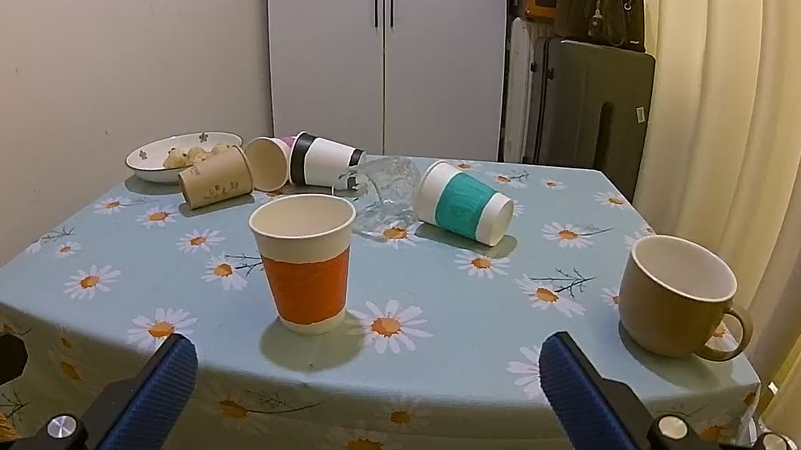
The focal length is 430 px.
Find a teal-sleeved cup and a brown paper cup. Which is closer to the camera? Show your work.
Teal-sleeved cup: at (462, 202), depth ≈ 42.7 cm
Brown paper cup: at (217, 182), depth ≈ 52.0 cm
Depths: 42.7 < 52.0
Answer: teal-sleeved cup
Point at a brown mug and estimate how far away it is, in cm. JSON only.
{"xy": [680, 297], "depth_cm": 23.4}
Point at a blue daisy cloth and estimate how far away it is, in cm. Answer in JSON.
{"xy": [468, 308], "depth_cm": 34.7}
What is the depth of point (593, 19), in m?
1.05
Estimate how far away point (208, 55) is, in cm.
131.9
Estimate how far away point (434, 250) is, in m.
0.43
